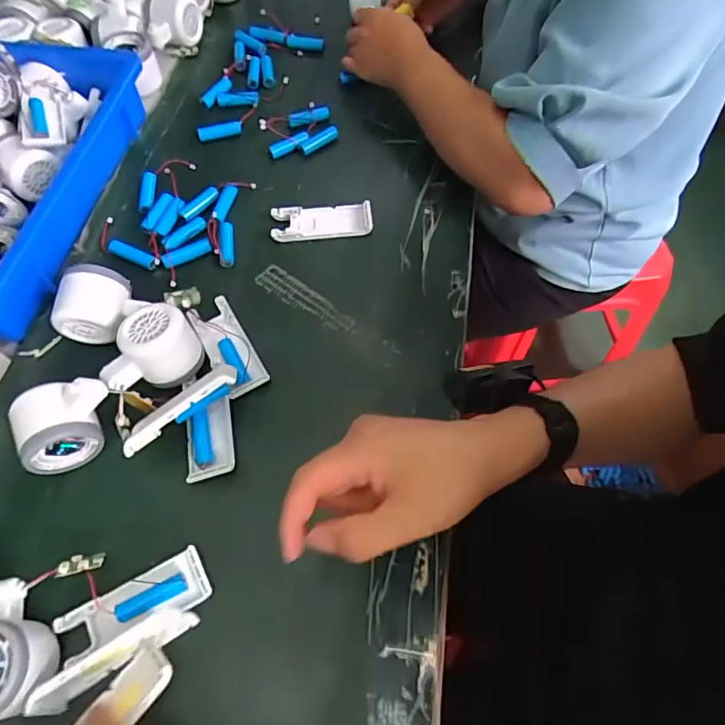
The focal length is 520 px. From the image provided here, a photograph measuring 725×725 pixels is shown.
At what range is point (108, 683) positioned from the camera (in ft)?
1.170

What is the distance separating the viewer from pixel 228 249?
20.80 inches

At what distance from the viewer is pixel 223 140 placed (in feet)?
2.032

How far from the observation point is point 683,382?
0.382m

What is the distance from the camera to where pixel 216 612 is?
379mm

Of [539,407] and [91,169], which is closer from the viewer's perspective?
[539,407]

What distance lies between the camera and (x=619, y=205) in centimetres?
63.0

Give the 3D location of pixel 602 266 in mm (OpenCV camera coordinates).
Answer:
(328, -131, 706)

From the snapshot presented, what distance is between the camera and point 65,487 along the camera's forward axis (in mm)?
430

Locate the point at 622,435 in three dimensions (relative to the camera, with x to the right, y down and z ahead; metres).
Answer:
(0.193, 0.054, 0.383)

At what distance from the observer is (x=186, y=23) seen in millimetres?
701

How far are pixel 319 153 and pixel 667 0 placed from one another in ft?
1.188

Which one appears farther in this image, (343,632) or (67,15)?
(67,15)

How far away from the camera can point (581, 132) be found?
0.448 m

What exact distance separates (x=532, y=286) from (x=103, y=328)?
549mm

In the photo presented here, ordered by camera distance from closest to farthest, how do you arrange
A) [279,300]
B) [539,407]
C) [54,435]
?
[539,407]
[54,435]
[279,300]

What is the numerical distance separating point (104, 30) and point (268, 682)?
0.797 meters

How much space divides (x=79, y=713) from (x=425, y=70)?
618 millimetres

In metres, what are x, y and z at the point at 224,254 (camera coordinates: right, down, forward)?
(-0.141, -0.110, 0.527)

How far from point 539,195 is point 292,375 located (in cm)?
29.4

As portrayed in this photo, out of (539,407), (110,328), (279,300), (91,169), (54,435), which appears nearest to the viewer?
(539,407)

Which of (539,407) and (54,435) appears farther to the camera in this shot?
(54,435)

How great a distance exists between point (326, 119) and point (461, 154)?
21.8 centimetres
